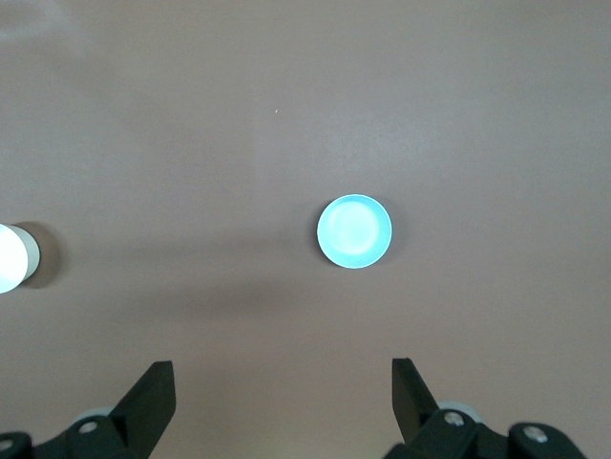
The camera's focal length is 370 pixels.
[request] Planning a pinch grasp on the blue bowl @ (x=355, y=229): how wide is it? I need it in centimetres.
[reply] About 12.2 centimeters
